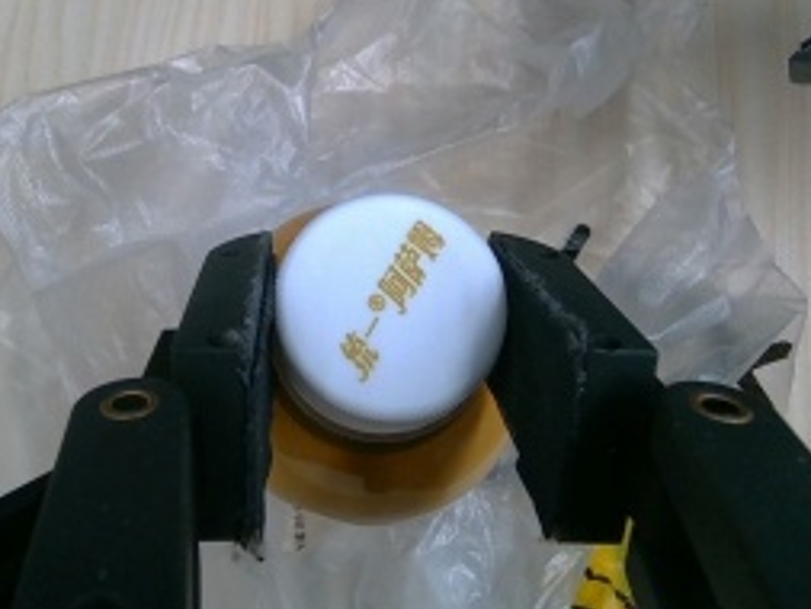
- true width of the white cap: 0.030 m
